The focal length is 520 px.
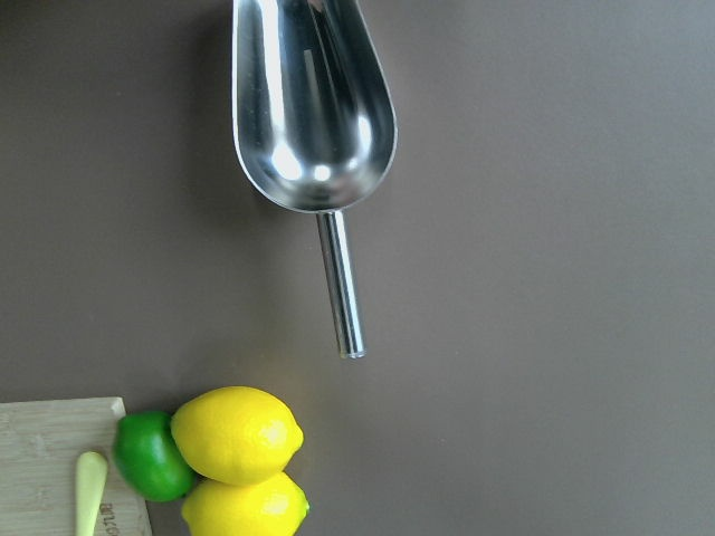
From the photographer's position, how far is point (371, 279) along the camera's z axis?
1.247ft

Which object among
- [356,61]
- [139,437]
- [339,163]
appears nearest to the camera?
[356,61]

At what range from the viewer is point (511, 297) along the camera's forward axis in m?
0.388

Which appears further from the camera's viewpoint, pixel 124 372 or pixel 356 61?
pixel 124 372

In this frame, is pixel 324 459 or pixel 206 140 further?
pixel 324 459

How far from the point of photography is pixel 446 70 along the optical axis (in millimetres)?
343

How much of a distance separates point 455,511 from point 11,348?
1.228ft

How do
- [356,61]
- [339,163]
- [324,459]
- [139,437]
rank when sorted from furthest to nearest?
[324,459] → [139,437] → [339,163] → [356,61]

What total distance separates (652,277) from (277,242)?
0.281 metres

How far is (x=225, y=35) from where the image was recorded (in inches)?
13.05

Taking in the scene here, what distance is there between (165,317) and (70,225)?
3.60 inches

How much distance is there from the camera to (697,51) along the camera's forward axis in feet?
1.134

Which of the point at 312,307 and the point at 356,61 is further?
the point at 312,307

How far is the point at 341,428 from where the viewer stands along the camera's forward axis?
412mm

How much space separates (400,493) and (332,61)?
339 millimetres

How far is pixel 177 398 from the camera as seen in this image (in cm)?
39.9

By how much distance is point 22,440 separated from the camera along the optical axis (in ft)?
1.271

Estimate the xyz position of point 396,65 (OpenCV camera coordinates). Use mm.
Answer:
(25, -133, 342)

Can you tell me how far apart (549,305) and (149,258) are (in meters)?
0.297

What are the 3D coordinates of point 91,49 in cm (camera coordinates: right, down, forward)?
(-17.2, -13.9, 33.1)

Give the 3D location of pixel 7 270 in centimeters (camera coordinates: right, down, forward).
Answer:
(-25.1, 0.3, 36.7)

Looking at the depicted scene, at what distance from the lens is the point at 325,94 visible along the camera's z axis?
0.327 m

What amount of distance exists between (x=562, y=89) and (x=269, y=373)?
11.51 inches
